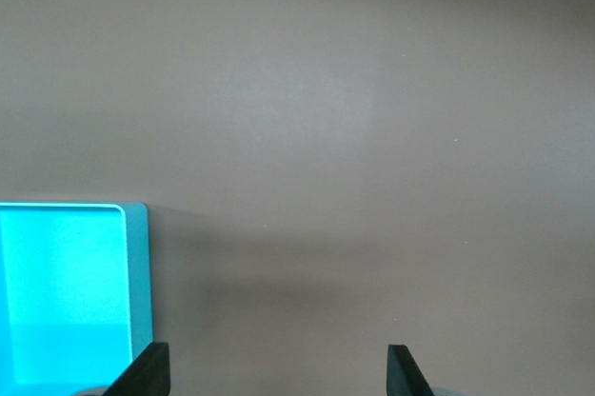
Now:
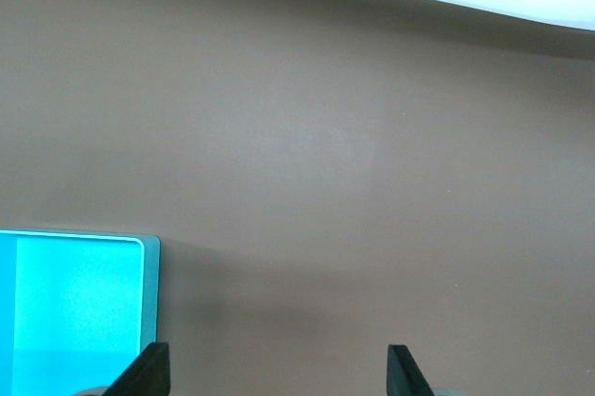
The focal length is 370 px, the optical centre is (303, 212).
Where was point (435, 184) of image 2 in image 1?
[440, 133]
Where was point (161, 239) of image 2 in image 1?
[148, 206]
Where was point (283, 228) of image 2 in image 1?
[276, 189]
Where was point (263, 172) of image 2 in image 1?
[251, 128]
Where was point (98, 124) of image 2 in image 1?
[70, 84]
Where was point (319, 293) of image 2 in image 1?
[318, 256]
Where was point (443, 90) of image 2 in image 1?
[448, 26]
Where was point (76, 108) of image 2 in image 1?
[44, 67]
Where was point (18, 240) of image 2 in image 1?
[0, 212]
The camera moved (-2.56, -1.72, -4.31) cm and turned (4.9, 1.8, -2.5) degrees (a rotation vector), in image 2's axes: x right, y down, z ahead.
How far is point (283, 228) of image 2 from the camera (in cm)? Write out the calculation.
Match in image 1: (276, 189)
Lens distortion: small
With the camera's turn undone = (276, 189) rotated by (-4.9, -1.8, 2.5) degrees = (265, 219)
Shift in x = 265 - 283 = -18 px
Pixels from centre = 265 - 303 = -38 px
Depth = (focal length · move right - pixels from centre · move ahead) / shift = (370 · (-2.56) - (-38) · (-4.31)) / (-18) = (-947.2 - 163.78) / (-18) = -1110.98 / (-18) = 61.7 cm
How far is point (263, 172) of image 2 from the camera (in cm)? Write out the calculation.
Match in image 1: (251, 128)
Lens distortion: small
With the camera's turn undone = (251, 128) rotated by (-4.9, -1.8, 2.5) degrees = (243, 158)
Shift in x = 243 - 263 = -20 px
Pixels from centre = 243 - 303 = -60 px
Depth = (focal length · move right - pixels from centre · move ahead) / shift = (370 · (-2.56) - (-60) · (-4.31)) / (-20) = (-947.2 - 258.6) / (-20) = -1205.8 / (-20) = 60.3 cm
